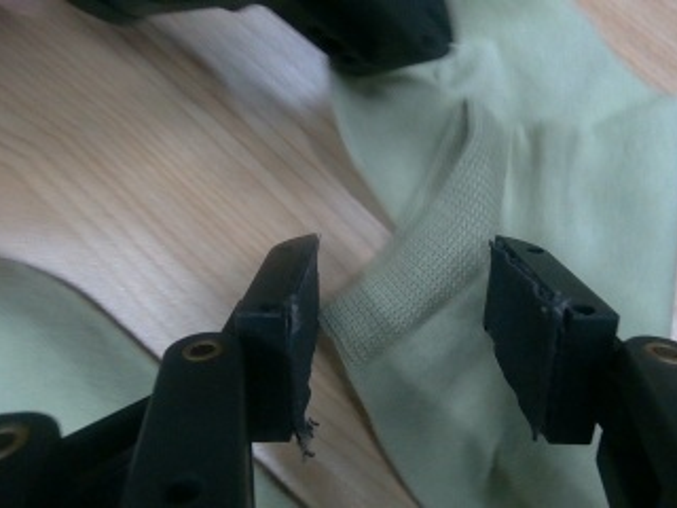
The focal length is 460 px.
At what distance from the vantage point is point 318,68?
128 mm

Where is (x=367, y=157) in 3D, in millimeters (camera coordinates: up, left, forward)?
(25, -8, 121)

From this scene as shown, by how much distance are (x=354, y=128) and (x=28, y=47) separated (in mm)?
91

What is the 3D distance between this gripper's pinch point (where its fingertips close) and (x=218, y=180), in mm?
52

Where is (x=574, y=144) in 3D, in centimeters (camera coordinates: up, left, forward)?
(2.5, -5.3, 10.1)

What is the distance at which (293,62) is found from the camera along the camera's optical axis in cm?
12.8

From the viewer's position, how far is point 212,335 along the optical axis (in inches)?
2.85

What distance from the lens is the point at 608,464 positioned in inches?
2.54

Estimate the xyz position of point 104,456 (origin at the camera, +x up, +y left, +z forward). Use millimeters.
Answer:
(-27, 31, 62)

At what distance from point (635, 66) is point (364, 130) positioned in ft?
0.274

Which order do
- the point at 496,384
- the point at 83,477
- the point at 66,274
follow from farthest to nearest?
1. the point at 66,274
2. the point at 496,384
3. the point at 83,477

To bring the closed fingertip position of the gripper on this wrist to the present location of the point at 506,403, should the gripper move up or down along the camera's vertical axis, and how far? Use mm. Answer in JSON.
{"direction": "down", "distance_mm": 23}

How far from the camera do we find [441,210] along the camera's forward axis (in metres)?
0.097

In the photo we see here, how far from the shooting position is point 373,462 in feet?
0.332

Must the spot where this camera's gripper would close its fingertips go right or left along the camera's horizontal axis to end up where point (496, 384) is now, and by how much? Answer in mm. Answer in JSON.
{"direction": "right", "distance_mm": 18}

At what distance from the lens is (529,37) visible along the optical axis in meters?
0.125

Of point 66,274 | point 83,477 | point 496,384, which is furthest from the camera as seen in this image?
point 66,274

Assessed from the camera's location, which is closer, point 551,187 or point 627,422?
point 627,422

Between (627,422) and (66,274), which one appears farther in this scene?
(66,274)

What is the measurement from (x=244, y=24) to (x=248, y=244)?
6.4 cm

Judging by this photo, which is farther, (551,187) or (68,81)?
(68,81)

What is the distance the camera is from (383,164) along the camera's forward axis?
120 mm

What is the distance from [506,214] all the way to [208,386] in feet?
0.231

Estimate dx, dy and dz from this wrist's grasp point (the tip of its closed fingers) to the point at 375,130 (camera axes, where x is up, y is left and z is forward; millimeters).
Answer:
(39, 4, 10)

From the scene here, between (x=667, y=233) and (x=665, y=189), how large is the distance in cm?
1.0

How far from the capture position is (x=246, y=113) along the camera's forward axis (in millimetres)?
124

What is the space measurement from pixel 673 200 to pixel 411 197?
0.187ft
